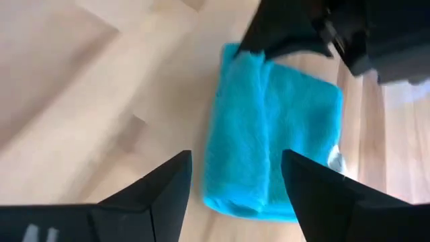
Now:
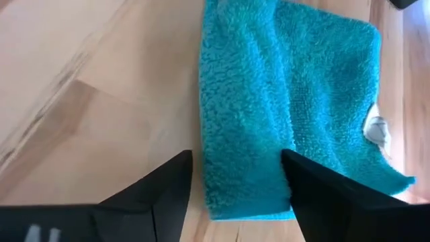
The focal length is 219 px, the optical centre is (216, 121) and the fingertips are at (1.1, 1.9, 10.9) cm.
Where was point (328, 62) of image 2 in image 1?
[305, 110]
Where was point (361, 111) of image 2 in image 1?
[326, 148]
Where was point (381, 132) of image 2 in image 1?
[339, 163]
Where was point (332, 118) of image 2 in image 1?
[306, 152]
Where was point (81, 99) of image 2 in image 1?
[135, 130]
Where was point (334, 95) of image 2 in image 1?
[308, 135]
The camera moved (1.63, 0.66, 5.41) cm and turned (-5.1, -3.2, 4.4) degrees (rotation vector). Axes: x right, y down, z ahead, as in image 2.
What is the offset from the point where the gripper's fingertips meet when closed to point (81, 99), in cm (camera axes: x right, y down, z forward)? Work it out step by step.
In image 1: (135, 130)
Lens distortion: small
With the camera's turn undone = (135, 130) rotated by (5.1, 3.2, -4.4) degrees = (149, 116)
Disparity in x = 149 − 81 = 68 px
Pixels from centre = 149 − 216 = -67 px
Depth = (focal length × move right − pixels from centre × move ahead) ÷ disparity = (219 × 1.63 − (-67) × 5.41) ÷ 68 = (356.97 − (-362.47)) ÷ 68 = 719.44 ÷ 68 = 10.6 cm
Right of the camera = (x − centre x) × depth ÷ focal length = (81 − 216) × 10.6 ÷ 219 = -6.5 cm
Down from the camera = (y − centre y) × depth ÷ focal length = (99 − 121) × 10.6 ÷ 219 = -1.1 cm
From the fingertips = (right, down, depth) − fingertips = (-6.5, -1.1, 10.6) − (1.1, 1.9, 10.9) = (-7.6, -3.0, -0.3) cm
Would closing now pinch that exact spot? no
